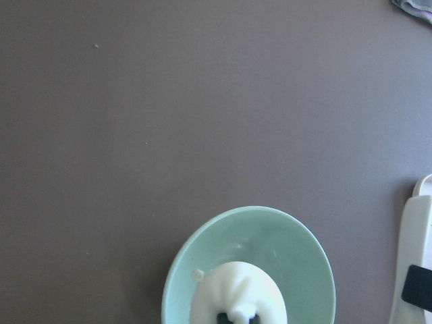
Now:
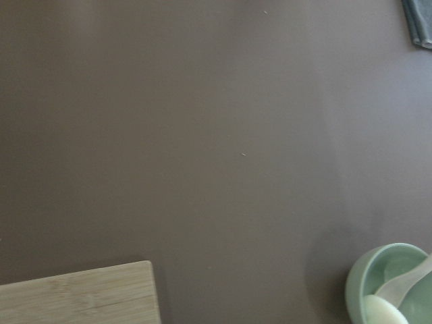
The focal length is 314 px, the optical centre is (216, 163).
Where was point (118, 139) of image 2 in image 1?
out of view
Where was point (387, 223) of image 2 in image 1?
[291, 201]
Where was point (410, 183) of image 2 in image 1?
[339, 160]
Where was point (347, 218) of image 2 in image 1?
[233, 177]
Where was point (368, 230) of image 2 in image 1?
[260, 202]
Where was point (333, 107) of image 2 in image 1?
[255, 33]
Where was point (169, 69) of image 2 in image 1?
out of view
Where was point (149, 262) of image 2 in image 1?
out of view
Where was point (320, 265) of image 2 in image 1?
[169, 229]
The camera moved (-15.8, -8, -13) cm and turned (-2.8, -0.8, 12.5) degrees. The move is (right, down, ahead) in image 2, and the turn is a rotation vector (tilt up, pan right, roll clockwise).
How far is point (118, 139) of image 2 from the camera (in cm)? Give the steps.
Match in image 1: out of view, so can't triangulate
Depth ≈ 35.8 cm
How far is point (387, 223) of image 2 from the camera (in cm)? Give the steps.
Match in image 1: (291, 201)
Lens distortion: small
With the camera's turn undone = (291, 201) rotated by (2.8, 0.8, -12.5) degrees = (300, 168)
Disparity in x = 300 - 387 = -87 px
Pixels from centre = 300 - 216 = 84 px
Depth = (focal length × move right - pixels from centre × move ahead) / disparity = (314 × (-15.8) - 84 × (-13)) / (-87) = (-4961.2 - (-1092)) / (-87) = -3869.2 / (-87) = 44.5 cm
